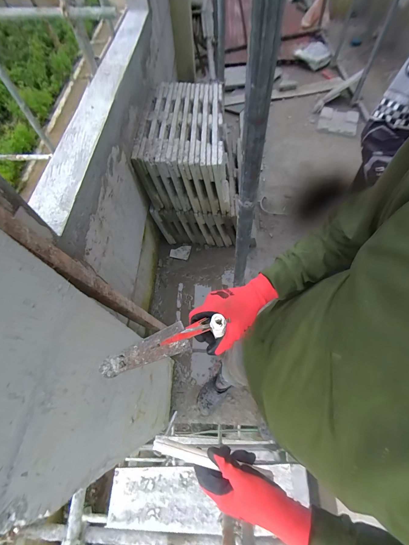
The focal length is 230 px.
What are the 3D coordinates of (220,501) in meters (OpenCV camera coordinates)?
(0.025, 0.346, 0.357)

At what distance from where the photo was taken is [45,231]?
1.855 ft

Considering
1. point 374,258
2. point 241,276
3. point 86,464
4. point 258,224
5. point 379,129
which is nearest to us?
point 374,258

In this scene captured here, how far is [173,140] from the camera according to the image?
121.6cm

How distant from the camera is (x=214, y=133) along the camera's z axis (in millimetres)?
1235

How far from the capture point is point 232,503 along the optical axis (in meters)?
0.351

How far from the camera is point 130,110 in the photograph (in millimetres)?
1204

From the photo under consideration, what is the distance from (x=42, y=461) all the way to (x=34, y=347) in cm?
16.2

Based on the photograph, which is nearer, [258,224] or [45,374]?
[45,374]

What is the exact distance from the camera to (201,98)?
1463 millimetres

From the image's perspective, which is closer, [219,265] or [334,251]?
[334,251]

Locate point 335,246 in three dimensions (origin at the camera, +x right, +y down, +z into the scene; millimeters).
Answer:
(210, -42, 370)

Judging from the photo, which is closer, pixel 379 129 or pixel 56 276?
pixel 56 276

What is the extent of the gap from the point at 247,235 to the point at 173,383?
3.097 ft

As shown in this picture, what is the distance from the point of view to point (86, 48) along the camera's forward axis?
1758 mm

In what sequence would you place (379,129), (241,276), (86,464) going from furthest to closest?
(241,276)
(379,129)
(86,464)

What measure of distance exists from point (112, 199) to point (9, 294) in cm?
76.1

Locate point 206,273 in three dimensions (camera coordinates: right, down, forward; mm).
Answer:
(19, 5, 1623)

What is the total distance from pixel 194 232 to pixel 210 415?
1.089 meters

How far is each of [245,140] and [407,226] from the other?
393 mm

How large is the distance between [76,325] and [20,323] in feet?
0.382

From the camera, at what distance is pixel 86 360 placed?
16.18 inches

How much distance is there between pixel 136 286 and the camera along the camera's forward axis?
1224 millimetres
